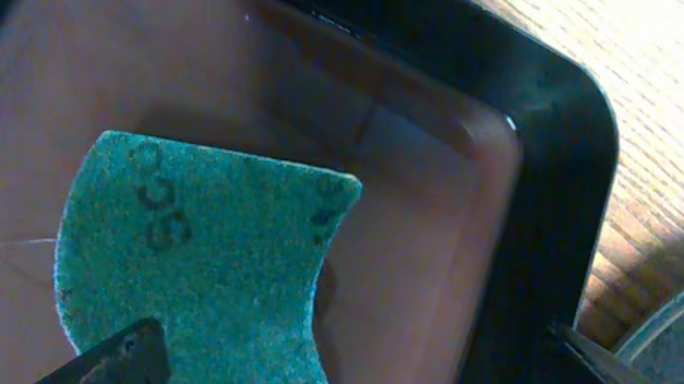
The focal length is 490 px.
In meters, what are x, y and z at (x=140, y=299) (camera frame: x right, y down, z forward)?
(-0.048, 0.026, 0.119)

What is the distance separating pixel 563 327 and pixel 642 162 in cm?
16.1

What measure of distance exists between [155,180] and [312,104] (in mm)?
62

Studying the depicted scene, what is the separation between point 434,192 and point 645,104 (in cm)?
11.9

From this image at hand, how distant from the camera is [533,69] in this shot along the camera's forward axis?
0.512 feet

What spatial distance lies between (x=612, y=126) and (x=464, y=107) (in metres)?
0.051

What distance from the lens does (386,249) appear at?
0.169 m

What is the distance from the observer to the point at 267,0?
0.160 m

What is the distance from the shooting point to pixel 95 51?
0.143 metres

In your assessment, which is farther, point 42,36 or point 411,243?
point 411,243

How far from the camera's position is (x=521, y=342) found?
0.519 feet

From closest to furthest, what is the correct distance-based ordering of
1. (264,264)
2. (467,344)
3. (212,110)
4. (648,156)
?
(264,264), (212,110), (467,344), (648,156)

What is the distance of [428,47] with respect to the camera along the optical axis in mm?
164

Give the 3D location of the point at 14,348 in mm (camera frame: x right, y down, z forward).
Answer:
(-88, 42, 134)

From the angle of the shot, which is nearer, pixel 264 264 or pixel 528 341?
pixel 264 264

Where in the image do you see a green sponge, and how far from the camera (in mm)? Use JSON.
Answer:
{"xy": [213, 278], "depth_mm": 123}

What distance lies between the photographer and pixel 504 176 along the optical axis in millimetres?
186

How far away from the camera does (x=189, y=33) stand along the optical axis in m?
0.152
